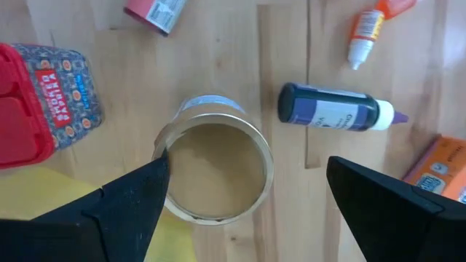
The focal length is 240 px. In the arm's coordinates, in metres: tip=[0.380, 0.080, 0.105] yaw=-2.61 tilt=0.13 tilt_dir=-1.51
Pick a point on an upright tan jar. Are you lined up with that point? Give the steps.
Upright tan jar: at (216, 171)
Going straight down, the gripper lands at: (253, 165)
Gap right in the image ≈ -0.017 m
Gap up in the image ≈ -0.004 m
Image right, in the arm's axes = (cos(yaw), sin(yaw)) = (cos(-2.61), sin(-2.61)) = (-0.862, -0.507)
Image up, in the arm's axes = (-sin(yaw), cos(yaw)) = (0.507, -0.862)
Move = gap right × image right + gap up × image up = -0.017 × (-0.862, -0.507) + (-0.004) × (0.507, -0.862) = (0.013, 0.012) m
New position = tip + move = (0.380, 0.080) + (0.013, 0.012) = (0.393, 0.092) m
Distance to move = √(0.013² + 0.012²) = 0.018 m
Lined up (within 0.02 m)? 0.018 < 0.02, so yes
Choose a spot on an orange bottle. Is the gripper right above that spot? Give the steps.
Orange bottle: at (364, 30)
Going straight down, the gripper lands at: (253, 165)
Gap right in the image ≈ 0.106 m
Gap up in the image ≈ 0.077 m
Image right, in the arm's axes = (cos(yaw), sin(yaw)) = (cos(-2.61), sin(-2.61)) = (-0.862, -0.507)
Image up, in the arm's axes = (-sin(yaw), cos(yaw)) = (0.507, -0.862)
Move = gap right × image right + gap up × image up = 0.106 × (-0.862, -0.507) + 0.077 × (0.507, -0.862) = (-0.052, -0.120) m
New position = tip + move = (0.380, 0.080) + (-0.052, -0.120) = (0.328, -0.040) m
Distance to move = √((-0.052)² + (-0.120)²) = 0.131 m
Lined up (within 0.02 m)? 0.131 ≥ 0.02, so no
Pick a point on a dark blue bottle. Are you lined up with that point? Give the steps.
Dark blue bottle: at (331, 111)
Going straight down, the gripper lands at: (253, 165)
Gap right in the image ≈ 0.075 m
Gap up in the image ≈ 0.011 m
Image right, in the arm's axes = (cos(yaw), sin(yaw)) = (cos(-2.61), sin(-2.61)) = (-0.862, -0.507)
Image up, in the arm's axes = (-sin(yaw), cos(yaw)) = (0.507, -0.862)
Move = gap right × image right + gap up × image up = 0.075 × (-0.862, -0.507) + 0.011 × (0.507, -0.862) = (-0.059, -0.048) m
New position = tip + move = (0.380, 0.080) + (-0.059, -0.048) = (0.321, 0.032) m
Distance to move = √((-0.059)² + (-0.048)²) = 0.076 m
Lined up (within 0.02 m)? 0.076 ≥ 0.02, so no
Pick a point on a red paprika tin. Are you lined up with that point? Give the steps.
Red paprika tin: at (40, 98)
Going straight down, the gripper lands at: (253, 165)
Gap right in the image ≈ -0.117 m
Gap up in the image ≈ 0.028 m
Image right, in the arm's axes = (cos(yaw), sin(yaw)) = (cos(-2.61), sin(-2.61)) = (-0.862, -0.507)
Image up, in the arm's axes = (-sin(yaw), cos(yaw)) = (0.507, -0.862)
Move = gap right × image right + gap up × image up = -0.117 × (-0.862, -0.507) + 0.028 × (0.507, -0.862) = (0.115, 0.035) m
New position = tip + move = (0.380, 0.080) + (0.115, 0.035) = (0.495, 0.115) m
Distance to move = √(0.115² + 0.035²) = 0.120 m
Lined up (within 0.02 m)? 0.120 ≥ 0.02, so no
